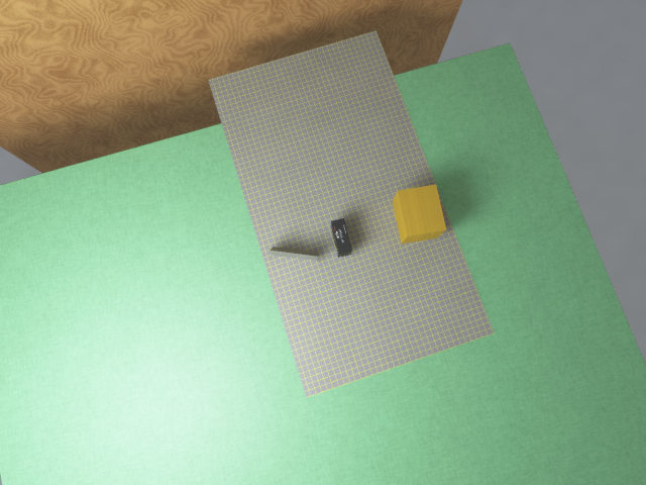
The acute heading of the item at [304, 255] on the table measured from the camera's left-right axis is 7 degrees.
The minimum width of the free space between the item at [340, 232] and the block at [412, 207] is 9.9 cm.
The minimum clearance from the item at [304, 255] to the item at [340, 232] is 3.4 cm.
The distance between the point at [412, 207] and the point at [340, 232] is 13.8 cm.
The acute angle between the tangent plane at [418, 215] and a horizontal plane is 0 degrees.
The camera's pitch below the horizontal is 78 degrees.
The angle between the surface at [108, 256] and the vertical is 90 degrees.
